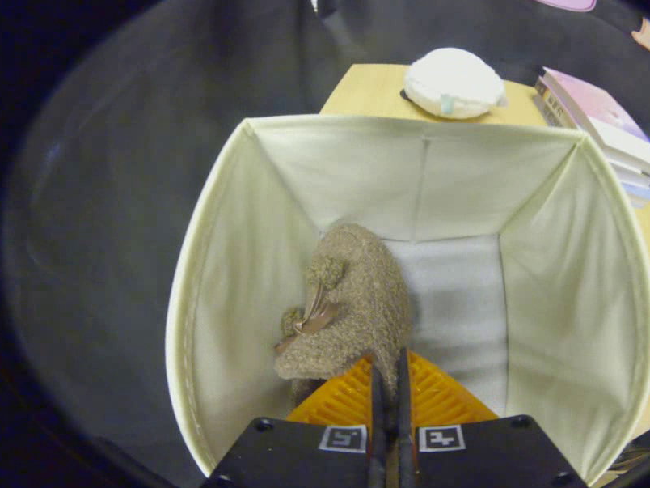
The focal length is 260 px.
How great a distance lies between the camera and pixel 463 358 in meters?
0.189

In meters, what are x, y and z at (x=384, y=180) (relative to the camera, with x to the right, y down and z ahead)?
(0.038, -0.048, 0.168)

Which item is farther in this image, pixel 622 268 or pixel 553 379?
pixel 553 379

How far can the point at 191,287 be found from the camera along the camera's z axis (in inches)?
4.31

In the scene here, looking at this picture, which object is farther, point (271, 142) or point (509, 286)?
point (509, 286)

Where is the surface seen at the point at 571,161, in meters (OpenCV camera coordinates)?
(0.142, -0.063, 0.100)

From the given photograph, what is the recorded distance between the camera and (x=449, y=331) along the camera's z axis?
0.206 m

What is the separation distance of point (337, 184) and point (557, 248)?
15.8cm

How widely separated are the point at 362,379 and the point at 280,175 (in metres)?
0.151

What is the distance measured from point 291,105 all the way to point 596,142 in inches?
23.10

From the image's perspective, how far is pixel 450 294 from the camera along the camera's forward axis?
220 millimetres

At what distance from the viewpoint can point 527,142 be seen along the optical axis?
0.344ft

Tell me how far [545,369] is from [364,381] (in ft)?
0.429

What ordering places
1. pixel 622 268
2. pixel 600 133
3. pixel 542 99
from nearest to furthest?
pixel 622 268 < pixel 600 133 < pixel 542 99

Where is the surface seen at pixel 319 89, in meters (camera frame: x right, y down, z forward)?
(-0.043, -0.436, 0.556)

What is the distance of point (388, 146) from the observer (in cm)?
13.7

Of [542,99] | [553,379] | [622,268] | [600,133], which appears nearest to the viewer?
[622,268]

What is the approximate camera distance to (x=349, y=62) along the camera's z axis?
0.536 m

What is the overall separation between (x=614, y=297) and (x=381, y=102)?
42.2 centimetres

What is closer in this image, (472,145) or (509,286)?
(472,145)

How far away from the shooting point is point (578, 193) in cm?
9.8

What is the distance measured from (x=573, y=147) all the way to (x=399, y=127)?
10.7 cm

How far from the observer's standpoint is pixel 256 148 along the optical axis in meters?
0.153
